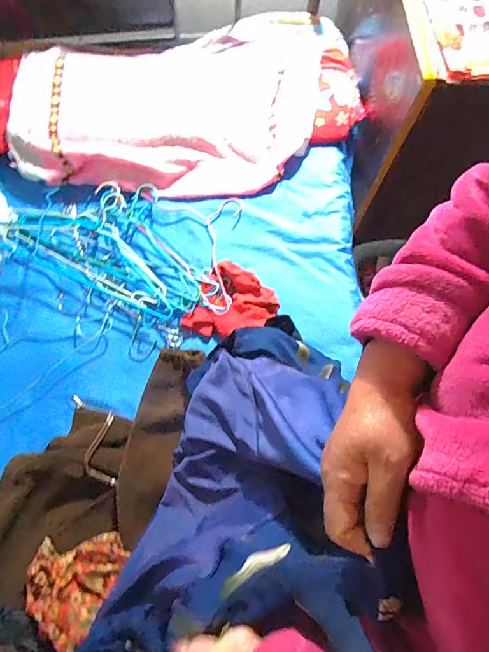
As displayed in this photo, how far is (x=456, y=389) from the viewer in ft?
0.831

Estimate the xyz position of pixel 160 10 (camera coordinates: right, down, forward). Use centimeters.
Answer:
(-20.0, -75.3, 93.6)

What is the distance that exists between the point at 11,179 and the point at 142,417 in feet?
2.008

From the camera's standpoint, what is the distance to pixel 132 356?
806 millimetres

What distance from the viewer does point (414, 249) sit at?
1.054ft

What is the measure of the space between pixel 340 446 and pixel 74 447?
611 mm

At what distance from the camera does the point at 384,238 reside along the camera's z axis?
122.6 cm

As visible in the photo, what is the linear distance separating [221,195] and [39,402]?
58.2cm

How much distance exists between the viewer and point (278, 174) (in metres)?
0.884

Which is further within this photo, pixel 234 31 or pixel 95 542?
pixel 234 31

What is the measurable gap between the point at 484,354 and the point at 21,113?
39.72 inches

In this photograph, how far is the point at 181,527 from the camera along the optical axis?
0.662m

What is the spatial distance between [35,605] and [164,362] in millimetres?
442

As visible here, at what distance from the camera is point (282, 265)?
0.849m

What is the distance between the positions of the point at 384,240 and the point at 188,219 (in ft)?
2.194

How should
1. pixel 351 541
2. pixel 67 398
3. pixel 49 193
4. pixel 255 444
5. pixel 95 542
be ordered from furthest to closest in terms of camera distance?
pixel 49 193 → pixel 67 398 → pixel 95 542 → pixel 255 444 → pixel 351 541

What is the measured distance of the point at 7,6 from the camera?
0.919 metres

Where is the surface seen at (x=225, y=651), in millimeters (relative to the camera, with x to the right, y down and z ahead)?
(-20, 332, 401)

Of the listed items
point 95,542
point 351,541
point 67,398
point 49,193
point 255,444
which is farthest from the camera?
point 49,193

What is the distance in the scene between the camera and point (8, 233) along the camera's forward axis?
84.1 centimetres

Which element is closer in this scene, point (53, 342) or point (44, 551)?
point (44, 551)

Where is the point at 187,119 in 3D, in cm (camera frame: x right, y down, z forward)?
(-13.0, -47.0, 89.3)

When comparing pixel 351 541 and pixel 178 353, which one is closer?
pixel 351 541
